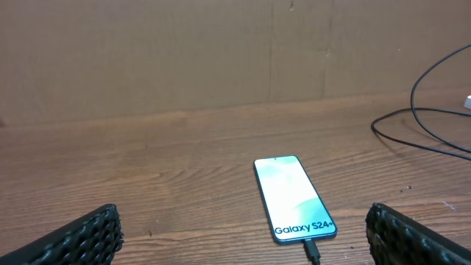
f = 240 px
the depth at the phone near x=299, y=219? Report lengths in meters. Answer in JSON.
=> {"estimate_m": 0.292}
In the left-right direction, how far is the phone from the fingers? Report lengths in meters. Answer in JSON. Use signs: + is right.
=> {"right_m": 0.079}
